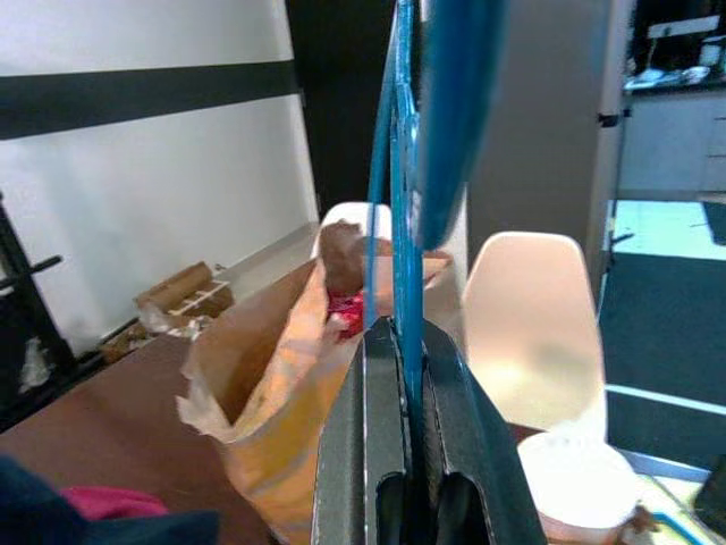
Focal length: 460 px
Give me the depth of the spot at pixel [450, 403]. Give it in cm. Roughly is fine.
Somewhere near 7 centimeters.

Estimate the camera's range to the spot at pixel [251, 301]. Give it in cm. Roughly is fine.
40 centimeters or so.

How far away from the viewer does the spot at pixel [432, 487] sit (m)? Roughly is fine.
It's roughly 0.07 meters from the lens.

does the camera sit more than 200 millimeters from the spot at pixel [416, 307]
Nope

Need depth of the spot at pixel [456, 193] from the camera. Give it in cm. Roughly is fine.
Roughly 7 centimeters.

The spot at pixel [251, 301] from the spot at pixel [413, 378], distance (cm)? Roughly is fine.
Approximately 33 centimeters.

